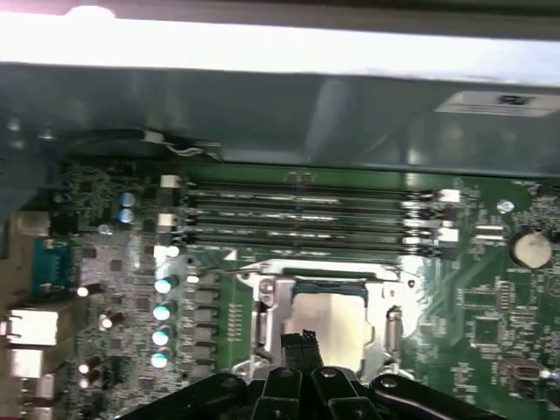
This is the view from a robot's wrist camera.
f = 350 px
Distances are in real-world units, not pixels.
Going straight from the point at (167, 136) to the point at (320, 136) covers 7.2 cm.
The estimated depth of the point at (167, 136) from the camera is 16.1 cm.
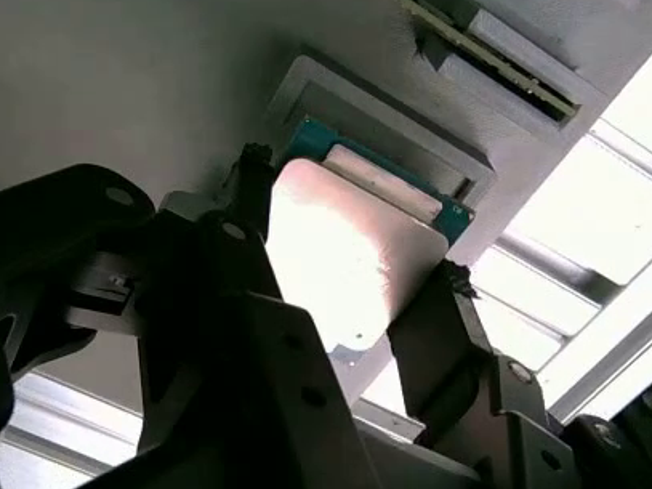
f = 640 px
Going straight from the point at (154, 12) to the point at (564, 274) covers 13.9 cm.
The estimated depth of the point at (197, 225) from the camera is 11.2 cm.
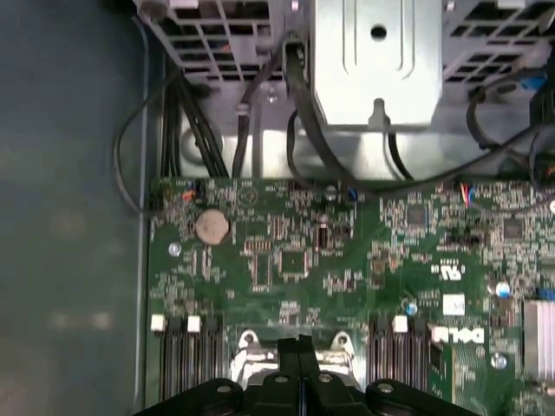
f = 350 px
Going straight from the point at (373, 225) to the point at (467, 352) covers 9.4 cm.
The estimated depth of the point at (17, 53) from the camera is 11.2 cm.
